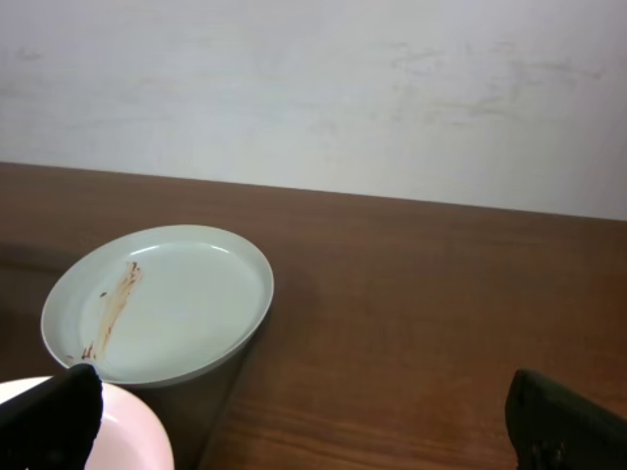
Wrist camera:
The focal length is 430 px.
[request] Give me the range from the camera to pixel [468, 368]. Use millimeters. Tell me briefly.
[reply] The camera is separated from pixel [468, 368] by 332 millimeters.
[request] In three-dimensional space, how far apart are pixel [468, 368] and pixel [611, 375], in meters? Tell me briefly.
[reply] The actual distance between pixel [468, 368] and pixel [611, 375] is close to 0.111 meters.
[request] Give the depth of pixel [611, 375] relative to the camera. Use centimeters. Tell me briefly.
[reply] In camera coordinates, pixel [611, 375] has a depth of 33.2 centimeters.
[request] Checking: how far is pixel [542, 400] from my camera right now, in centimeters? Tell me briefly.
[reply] Along the camera's viewing axis, pixel [542, 400] is 8.3 centimeters out.
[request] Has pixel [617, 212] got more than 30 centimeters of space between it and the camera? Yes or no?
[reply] yes
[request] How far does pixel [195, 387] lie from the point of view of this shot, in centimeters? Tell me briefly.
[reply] From the lens, pixel [195, 387] is about 30.5 centimeters away.
